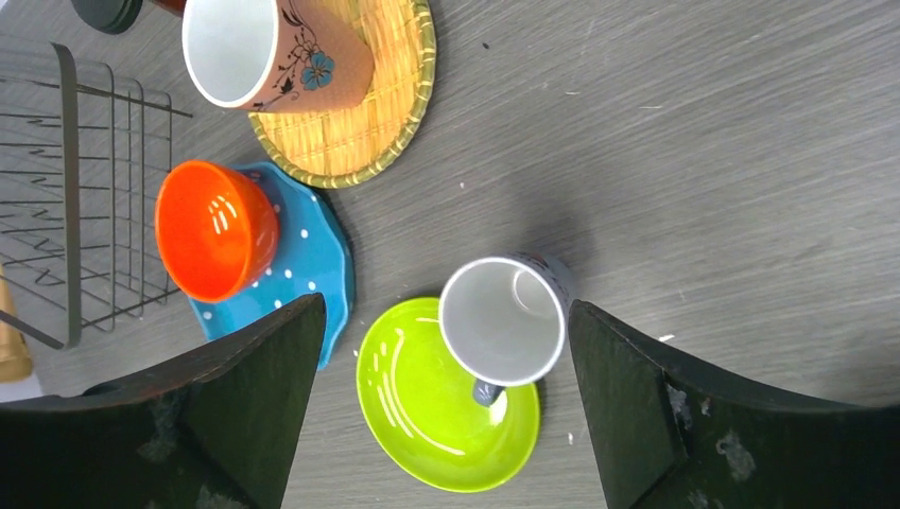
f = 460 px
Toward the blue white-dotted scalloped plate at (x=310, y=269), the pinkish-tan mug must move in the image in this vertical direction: down.
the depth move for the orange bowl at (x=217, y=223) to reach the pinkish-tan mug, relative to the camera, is closer
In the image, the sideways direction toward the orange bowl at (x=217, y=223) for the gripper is left.
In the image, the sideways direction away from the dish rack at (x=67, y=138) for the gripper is right.
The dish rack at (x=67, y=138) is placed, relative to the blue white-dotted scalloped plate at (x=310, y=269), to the left in this shot.
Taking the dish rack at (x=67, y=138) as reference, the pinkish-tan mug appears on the right side in the photo.
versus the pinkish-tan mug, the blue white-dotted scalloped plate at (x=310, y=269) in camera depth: farther
